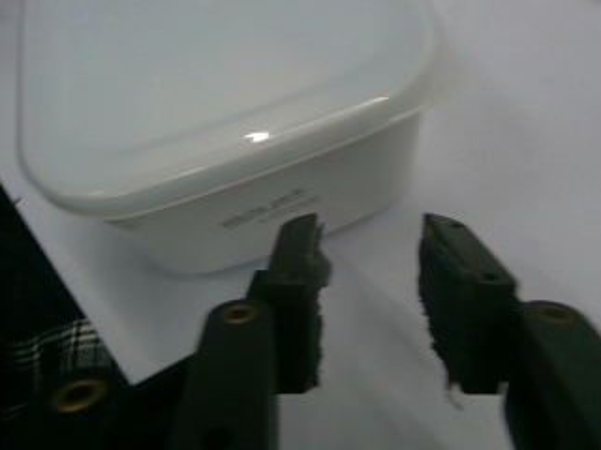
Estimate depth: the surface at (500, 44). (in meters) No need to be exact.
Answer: 0.18 m.
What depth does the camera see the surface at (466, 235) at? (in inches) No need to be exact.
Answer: 3 in.
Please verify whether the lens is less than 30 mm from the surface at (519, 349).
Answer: No.
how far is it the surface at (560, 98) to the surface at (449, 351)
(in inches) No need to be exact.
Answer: 6 in.
